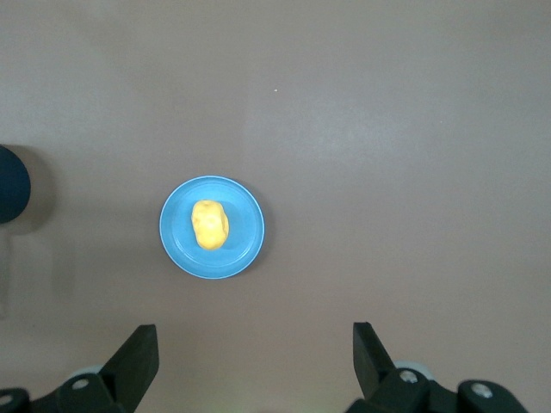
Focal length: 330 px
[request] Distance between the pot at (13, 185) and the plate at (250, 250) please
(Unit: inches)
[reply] 17.4 in
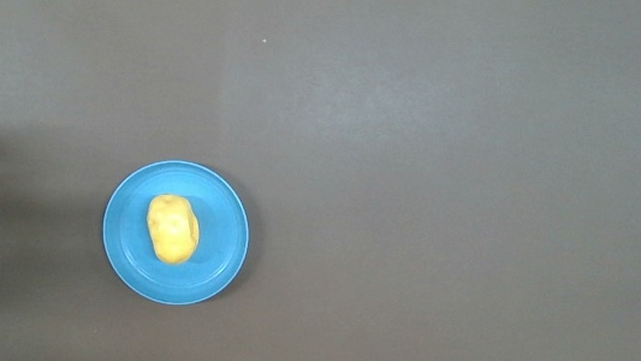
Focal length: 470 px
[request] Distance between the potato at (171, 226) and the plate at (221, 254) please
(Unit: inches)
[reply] 3.6 in
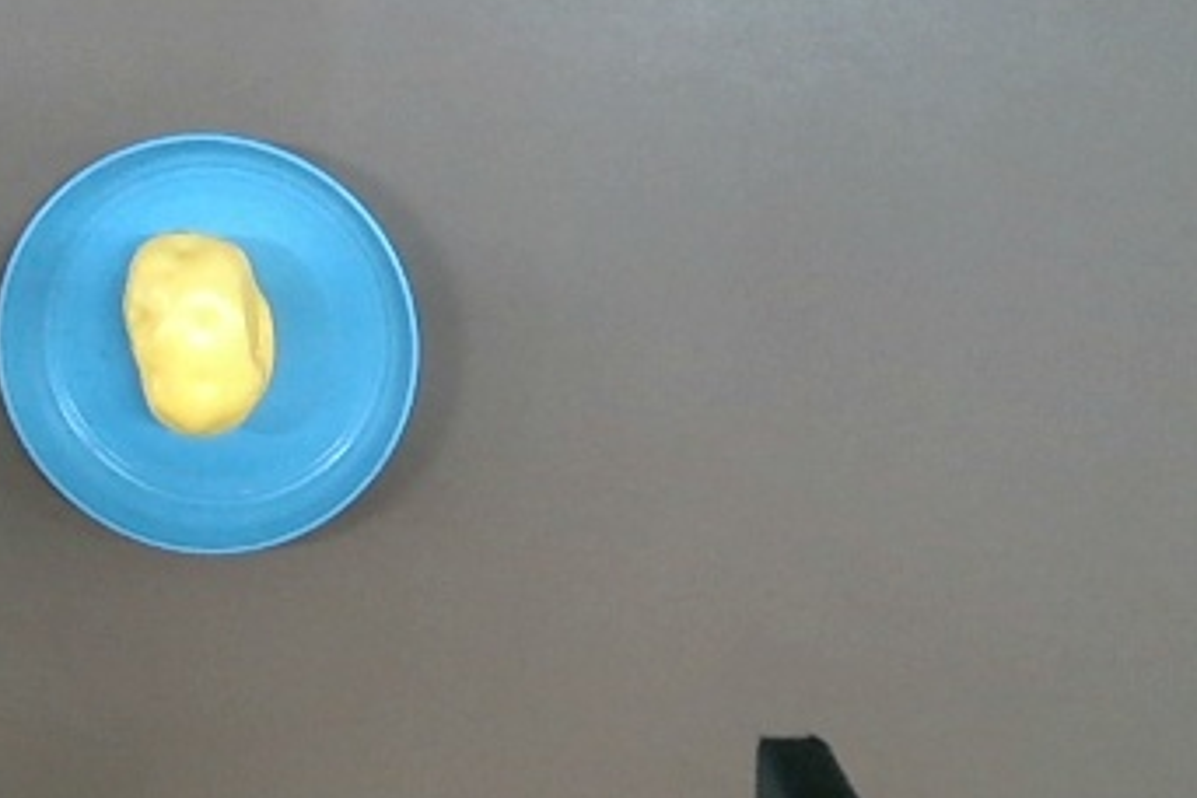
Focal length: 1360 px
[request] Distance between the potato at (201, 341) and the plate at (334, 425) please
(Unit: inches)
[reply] 3.5 in
